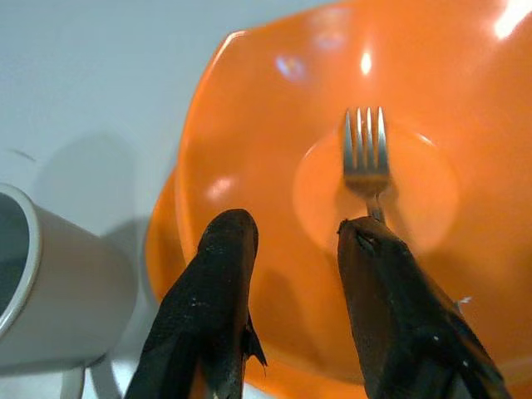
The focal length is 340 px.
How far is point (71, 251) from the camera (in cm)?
16.1
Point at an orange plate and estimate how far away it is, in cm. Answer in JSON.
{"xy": [457, 193], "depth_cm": 18.0}
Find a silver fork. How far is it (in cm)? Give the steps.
Location: (366, 172)
Edge pixels: (343, 165), (387, 165)
Size in the image = 387 - 343 = 44 px
Actual size ≈ 2.4 cm
Distance = focal length * actual size / size in the image = 340 * 2.4 / 44 = 18.5 cm
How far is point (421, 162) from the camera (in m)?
0.187
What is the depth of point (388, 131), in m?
0.194
